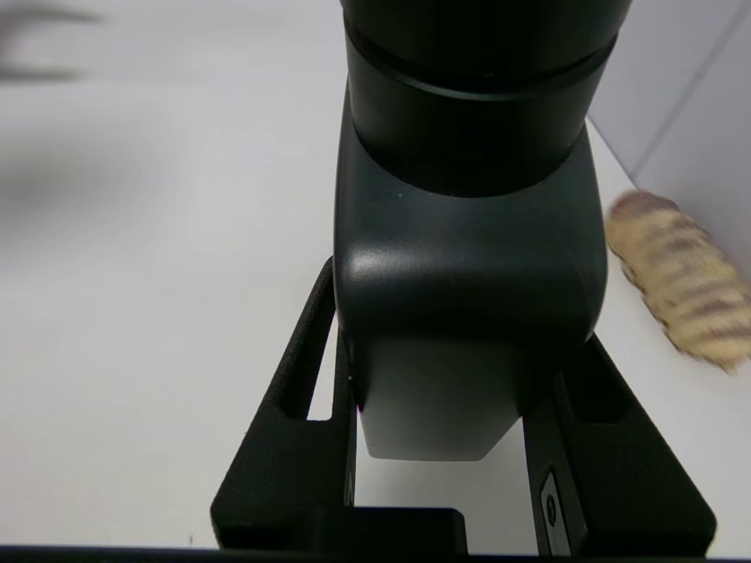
[request] Locate the striped bread roll with one point. Write 'null' for anything that's not in the picture.
[reply] 689,282
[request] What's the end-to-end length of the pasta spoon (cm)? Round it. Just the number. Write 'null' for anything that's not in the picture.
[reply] null
